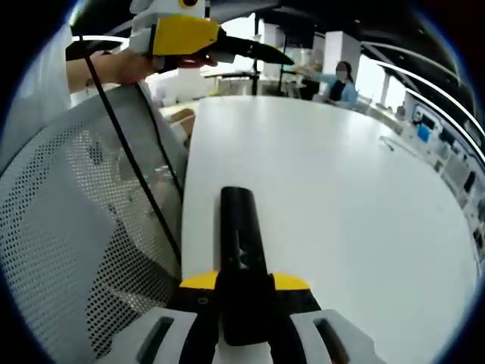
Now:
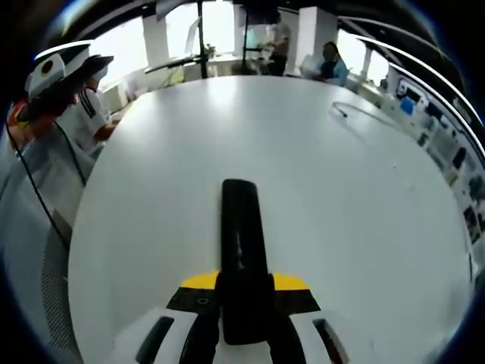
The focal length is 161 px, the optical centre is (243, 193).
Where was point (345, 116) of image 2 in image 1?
[392, 149]
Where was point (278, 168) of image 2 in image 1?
[378, 185]
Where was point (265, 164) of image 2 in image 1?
[371, 182]
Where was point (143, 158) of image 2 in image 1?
[272, 158]
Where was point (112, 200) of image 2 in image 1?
[256, 194]
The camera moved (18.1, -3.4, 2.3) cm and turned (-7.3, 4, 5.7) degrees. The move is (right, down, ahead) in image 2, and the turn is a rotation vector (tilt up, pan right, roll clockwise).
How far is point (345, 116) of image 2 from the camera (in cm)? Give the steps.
Match in image 1: (392, 149)
Lens distortion: too large to triangulate
Estimated depth: about 33.4 cm
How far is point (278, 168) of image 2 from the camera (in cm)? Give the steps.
Match in image 1: (378, 185)
Lens distortion: too large to triangulate
Estimated depth: about 20.3 cm
